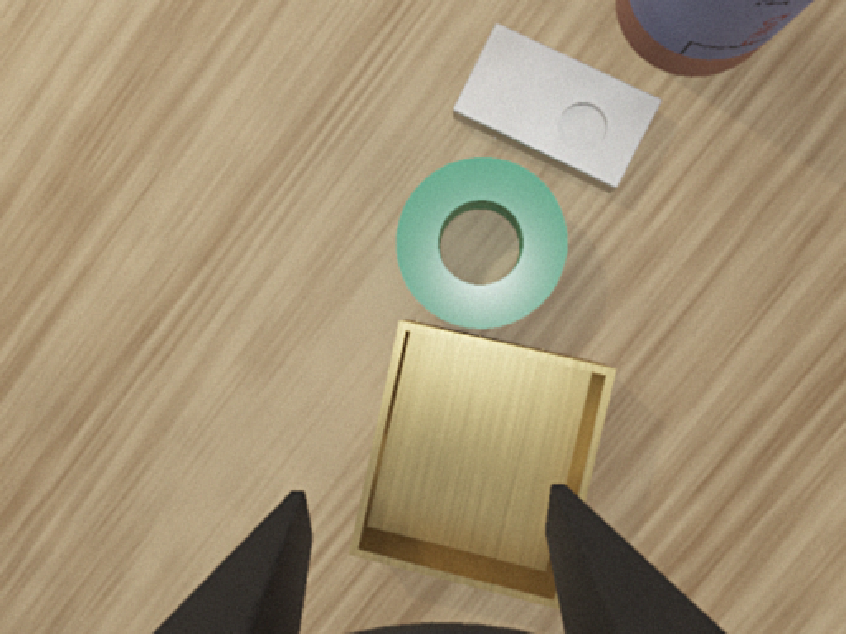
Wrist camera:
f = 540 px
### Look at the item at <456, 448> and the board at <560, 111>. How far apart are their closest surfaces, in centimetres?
6.7

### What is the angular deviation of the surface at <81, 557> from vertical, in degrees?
90

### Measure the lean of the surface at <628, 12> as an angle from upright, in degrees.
0

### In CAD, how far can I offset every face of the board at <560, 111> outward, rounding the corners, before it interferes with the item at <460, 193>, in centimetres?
1.1

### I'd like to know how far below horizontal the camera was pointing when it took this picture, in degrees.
85

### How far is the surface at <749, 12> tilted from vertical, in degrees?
0

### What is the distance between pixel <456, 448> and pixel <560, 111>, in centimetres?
13.9

